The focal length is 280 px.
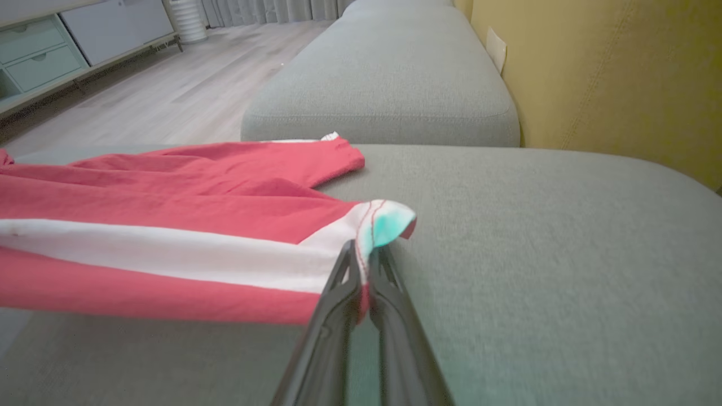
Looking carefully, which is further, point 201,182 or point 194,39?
point 194,39

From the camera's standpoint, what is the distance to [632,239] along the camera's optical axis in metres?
0.22

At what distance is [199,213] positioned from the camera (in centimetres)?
19.3

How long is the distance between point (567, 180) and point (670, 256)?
0.11 meters

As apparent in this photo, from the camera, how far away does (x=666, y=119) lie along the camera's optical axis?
14.19 inches

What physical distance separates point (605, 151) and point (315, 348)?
537mm

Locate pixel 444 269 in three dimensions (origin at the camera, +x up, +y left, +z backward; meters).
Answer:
(-0.032, -0.061, -0.203)

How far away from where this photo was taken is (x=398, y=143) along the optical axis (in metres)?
0.51

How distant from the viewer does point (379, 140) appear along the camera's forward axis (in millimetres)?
515

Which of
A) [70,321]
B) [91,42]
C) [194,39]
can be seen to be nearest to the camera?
[70,321]

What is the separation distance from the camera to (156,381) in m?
0.16

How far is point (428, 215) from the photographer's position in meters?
0.24

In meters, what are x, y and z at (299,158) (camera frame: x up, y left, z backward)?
(0.074, 0.068, -0.306)

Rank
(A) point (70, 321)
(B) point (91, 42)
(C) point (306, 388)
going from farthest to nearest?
(B) point (91, 42) > (A) point (70, 321) > (C) point (306, 388)

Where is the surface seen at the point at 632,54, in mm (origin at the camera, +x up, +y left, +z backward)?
(213, -338, -325)

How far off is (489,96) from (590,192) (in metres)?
0.33

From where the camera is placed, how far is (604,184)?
0.906 ft

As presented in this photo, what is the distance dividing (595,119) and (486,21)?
711 millimetres

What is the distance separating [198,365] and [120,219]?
0.369ft

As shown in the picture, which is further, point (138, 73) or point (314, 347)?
point (138, 73)

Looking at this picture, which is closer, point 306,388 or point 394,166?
point 306,388

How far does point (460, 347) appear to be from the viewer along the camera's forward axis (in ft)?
0.54

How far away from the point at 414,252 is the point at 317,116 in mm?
404
